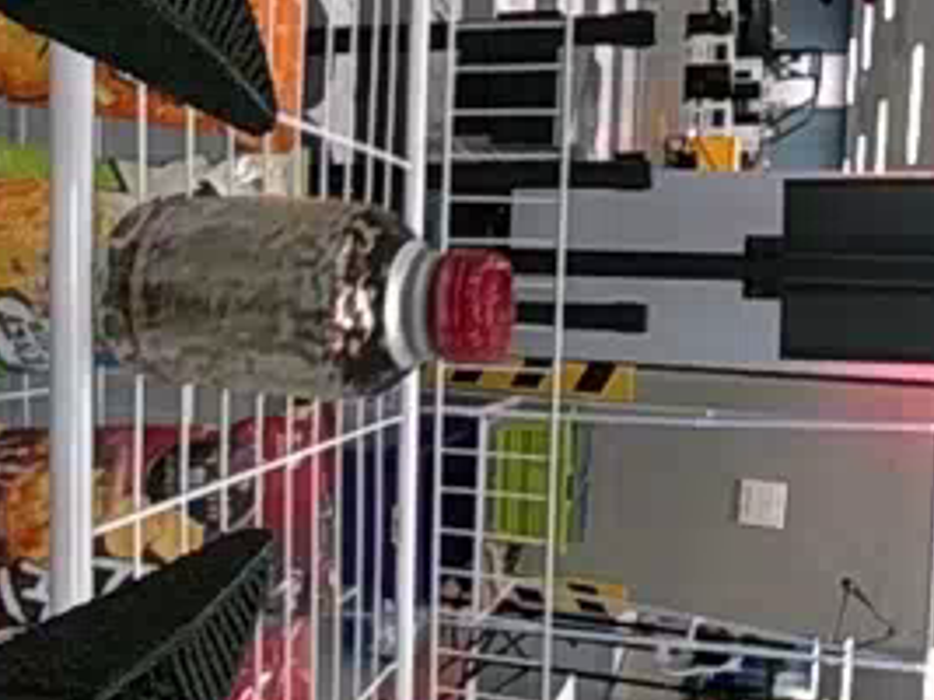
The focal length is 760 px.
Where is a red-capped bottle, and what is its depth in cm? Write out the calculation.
Pixel: (267, 295)
Edges: (99, 291), (512, 302)
Size in the image = sqrt((512 - 99)^2 + (302 - 291)^2) = 413 px
Real size: about 13.1 cm
Distance = focal length * real size / size in the image = 760 * 13.1 / 413 = 24.1 cm
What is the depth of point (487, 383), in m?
2.172
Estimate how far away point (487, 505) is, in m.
1.901
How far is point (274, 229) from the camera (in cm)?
23.2
